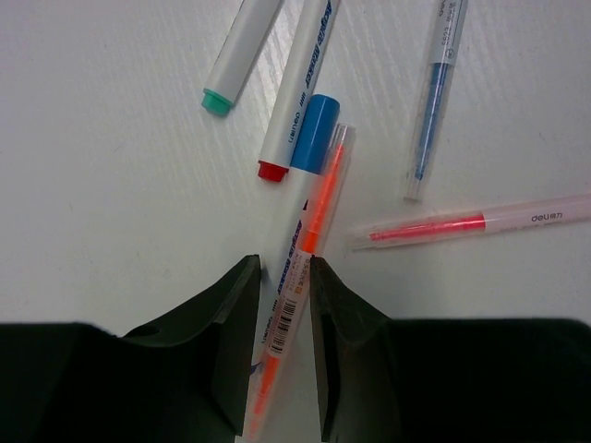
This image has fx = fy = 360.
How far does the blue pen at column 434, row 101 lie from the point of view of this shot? 5.6 in
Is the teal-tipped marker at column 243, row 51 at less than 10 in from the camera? yep
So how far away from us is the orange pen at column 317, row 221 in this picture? 5.9 in
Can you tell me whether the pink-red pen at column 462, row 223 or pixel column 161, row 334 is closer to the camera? pixel column 161, row 334
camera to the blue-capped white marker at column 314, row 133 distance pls 5.6 in
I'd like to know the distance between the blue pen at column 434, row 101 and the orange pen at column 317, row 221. 2.6 in
